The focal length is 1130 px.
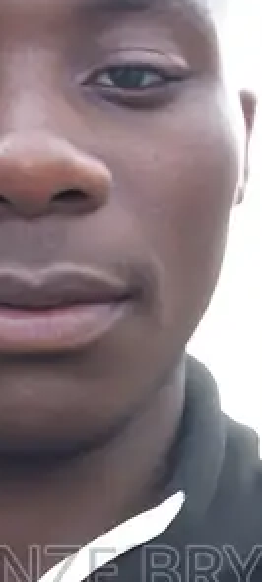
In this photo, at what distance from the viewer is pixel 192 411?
1.26 m

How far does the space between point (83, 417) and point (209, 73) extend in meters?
0.36

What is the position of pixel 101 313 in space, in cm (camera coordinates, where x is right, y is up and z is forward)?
(-3, -2, 101)

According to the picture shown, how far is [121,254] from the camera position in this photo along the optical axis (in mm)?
1013

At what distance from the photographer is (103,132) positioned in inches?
40.6

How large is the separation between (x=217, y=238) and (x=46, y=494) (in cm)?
31

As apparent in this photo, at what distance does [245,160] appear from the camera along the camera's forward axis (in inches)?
52.0

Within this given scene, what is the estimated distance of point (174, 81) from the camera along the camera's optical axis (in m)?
1.08

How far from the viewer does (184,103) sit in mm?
1081

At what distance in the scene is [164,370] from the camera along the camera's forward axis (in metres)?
1.09

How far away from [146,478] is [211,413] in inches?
4.7

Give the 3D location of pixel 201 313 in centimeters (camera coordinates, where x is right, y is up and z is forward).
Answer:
(7, -2, 113)

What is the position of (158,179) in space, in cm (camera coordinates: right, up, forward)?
(3, 10, 104)

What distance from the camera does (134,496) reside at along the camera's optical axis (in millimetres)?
1176

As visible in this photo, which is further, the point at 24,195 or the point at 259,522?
the point at 259,522

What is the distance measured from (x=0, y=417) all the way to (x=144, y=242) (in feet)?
0.67

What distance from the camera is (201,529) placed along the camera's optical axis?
114 centimetres

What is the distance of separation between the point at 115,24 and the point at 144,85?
0.21ft

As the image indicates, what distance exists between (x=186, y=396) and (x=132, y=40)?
43 centimetres
